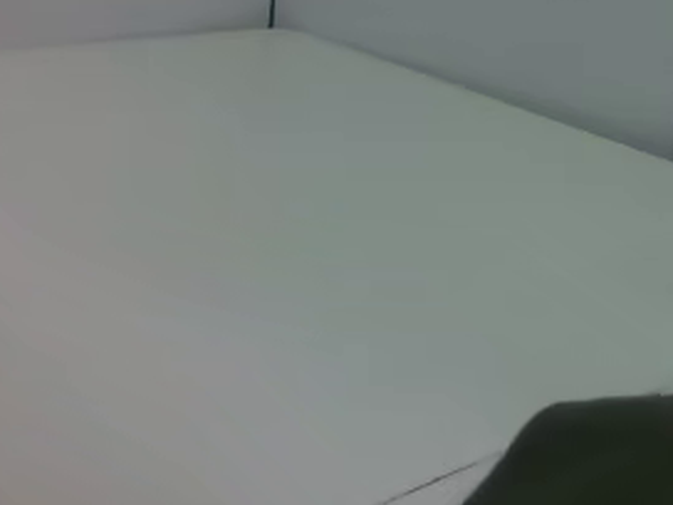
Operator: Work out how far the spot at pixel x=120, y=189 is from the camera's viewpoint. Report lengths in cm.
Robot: about 80.6 cm
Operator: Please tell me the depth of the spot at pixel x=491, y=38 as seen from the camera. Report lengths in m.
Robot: about 1.050 m
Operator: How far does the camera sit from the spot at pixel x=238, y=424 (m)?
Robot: about 0.575 m
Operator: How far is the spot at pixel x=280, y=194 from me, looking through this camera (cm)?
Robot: about 82.3 cm
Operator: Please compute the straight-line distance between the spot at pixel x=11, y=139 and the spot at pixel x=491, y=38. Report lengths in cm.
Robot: about 35.4 cm
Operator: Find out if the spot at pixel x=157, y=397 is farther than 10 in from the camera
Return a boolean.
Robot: true
